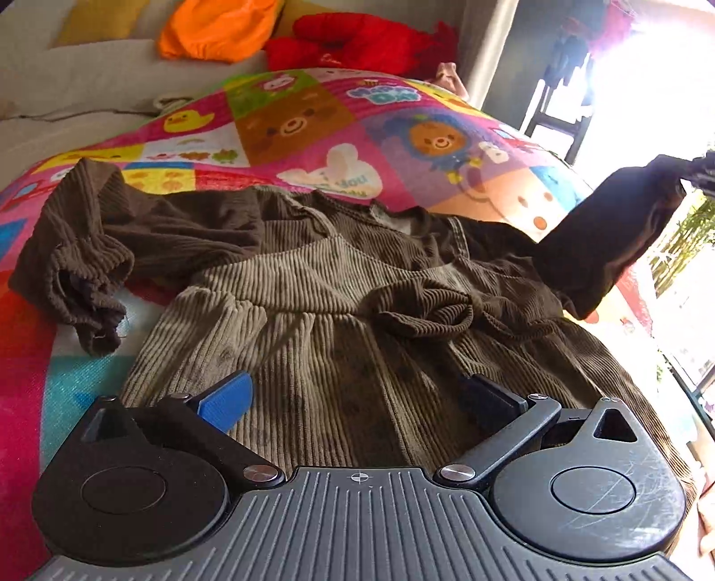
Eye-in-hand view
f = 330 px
lens-to-point 235,180 distance: 35.8 centimeters
estimated depth of point 183,38: 67.6 centimeters
point 103,341 / point 225,417 distance: 8.2 centimeters
